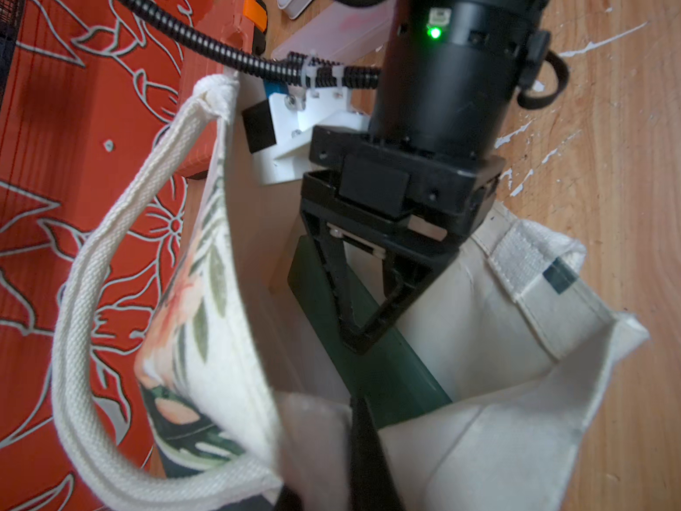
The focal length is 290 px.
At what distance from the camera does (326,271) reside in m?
0.159

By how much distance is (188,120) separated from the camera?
0.385 ft

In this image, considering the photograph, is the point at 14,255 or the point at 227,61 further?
the point at 14,255

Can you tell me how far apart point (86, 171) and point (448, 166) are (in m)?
0.636

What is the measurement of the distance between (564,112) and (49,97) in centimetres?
70.1

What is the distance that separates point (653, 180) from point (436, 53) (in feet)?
0.620

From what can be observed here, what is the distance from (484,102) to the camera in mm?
103

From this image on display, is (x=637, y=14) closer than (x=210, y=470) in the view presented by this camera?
No

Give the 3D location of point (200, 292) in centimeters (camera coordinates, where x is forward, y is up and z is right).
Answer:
(7.9, -0.9, -3.8)

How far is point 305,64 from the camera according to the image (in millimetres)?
131

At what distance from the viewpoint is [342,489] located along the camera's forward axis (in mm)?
65

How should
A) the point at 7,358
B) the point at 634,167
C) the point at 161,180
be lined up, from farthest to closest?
the point at 7,358 > the point at 634,167 > the point at 161,180

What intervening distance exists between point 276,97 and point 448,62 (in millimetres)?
80

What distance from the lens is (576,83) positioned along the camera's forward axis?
0.219m

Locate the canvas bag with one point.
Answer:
(500, 424)

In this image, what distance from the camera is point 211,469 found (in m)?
0.096

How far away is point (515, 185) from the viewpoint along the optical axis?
0.235m

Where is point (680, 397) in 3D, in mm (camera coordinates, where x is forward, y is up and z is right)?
(174, -75, 193)
